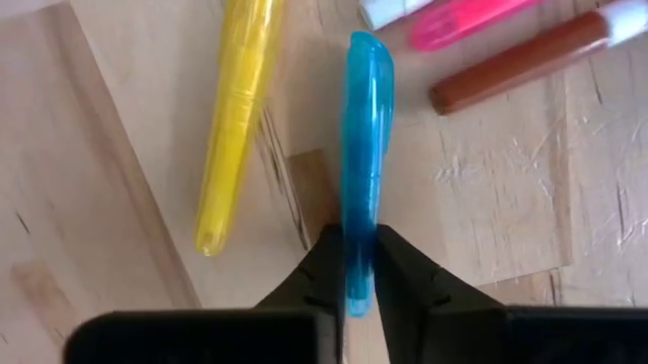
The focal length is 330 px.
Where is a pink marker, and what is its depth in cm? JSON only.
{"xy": [466, 20], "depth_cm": 7.0}
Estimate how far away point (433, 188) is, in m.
0.08
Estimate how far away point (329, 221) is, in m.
0.09
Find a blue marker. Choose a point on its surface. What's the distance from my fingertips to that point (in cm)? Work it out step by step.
Where the fingertips would meet: at (358, 239), depth ≈ 10.9 cm
Blue marker: at (361, 152), depth ≈ 8.0 cm
Forward = object depth − fingertip depth = 8.0 − 10.9 = -2.9 cm
Right of the fingertips ≈ -0.2 cm
Down from the fingertips ≈ -2.6 cm
Distance = √(forward² + right² + down²) = √((-2.9)² + (-0.2)² + (-2.6)²) = 3.9 cm
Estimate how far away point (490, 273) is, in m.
0.09
